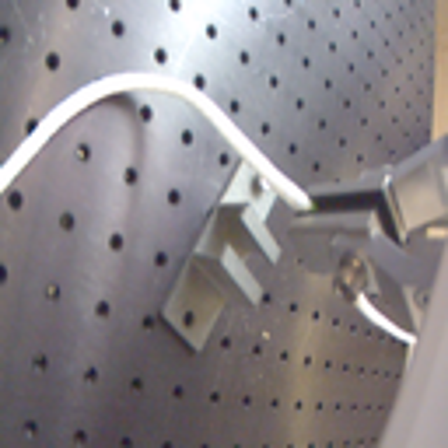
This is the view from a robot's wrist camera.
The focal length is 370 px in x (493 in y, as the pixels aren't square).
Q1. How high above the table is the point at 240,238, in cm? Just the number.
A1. 1.7

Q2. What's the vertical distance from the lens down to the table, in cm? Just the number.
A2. 16.7

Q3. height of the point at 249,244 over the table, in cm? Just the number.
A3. 2.0

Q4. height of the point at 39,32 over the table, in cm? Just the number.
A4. 0.0

